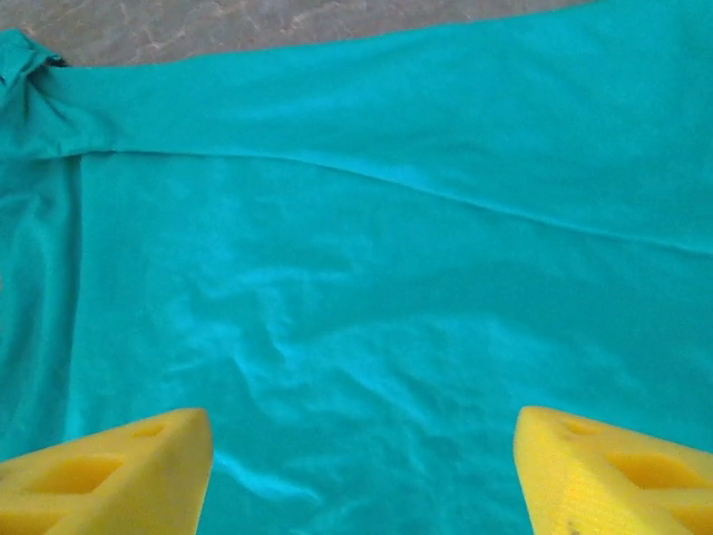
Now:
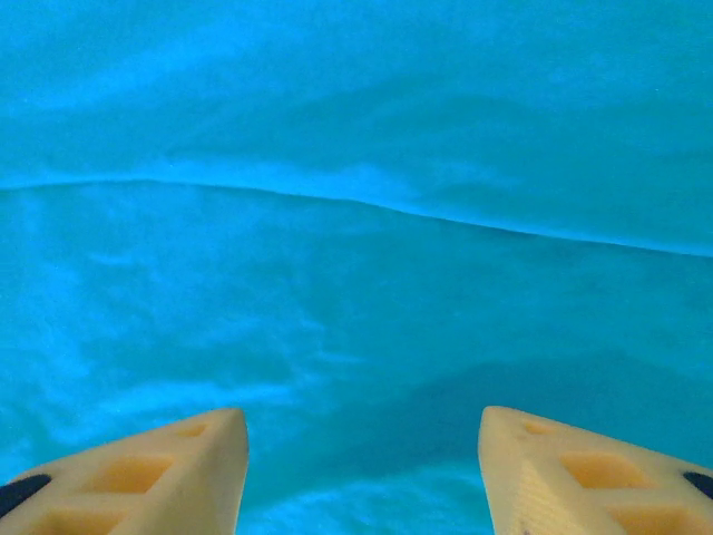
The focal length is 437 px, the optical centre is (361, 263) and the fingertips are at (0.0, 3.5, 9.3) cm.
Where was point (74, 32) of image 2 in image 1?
[270, 81]
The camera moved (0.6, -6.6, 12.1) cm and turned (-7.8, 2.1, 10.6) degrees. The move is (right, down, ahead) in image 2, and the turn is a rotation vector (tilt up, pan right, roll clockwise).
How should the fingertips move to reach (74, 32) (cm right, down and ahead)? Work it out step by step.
Same point in image 1: (270, 81)
Lens distortion: small
With the camera's turn undone = (270, 81) rotated by (7.8, -2.1, -10.6) degrees = (206, 28)
Parallax in x = 206 − 74 = 132 px
Pixels from centre = 206 − 361 = -155 px
Depth = (focal length × move right − pixels from centre × move ahead) ÷ parallax = (437 × 0.6 − (-155) × 12.1) ÷ 132 = (262.2 − (-1875.5)) ÷ 132 = 2137.7 ÷ 132 = 16.2 cm
Right of the camera ≈ -10.8 cm
Down from the camera ≈ -8.7 cm
From the fingertips = (right, down, depth) − fingertips = (-10.8, -8.7, 16.2) − (0.0, 3.5, 9.3) = (-10.8, -12.2, 6.9) cm
Between the fingers? no
